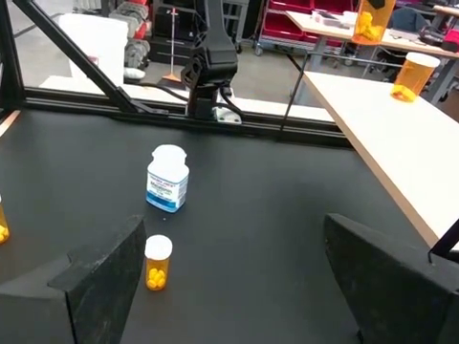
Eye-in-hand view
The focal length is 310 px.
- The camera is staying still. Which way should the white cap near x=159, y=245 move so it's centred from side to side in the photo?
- right
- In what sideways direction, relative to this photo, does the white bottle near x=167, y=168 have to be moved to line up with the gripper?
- right
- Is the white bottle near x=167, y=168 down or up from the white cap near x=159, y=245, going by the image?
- up
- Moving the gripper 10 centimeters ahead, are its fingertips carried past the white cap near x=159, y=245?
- nope
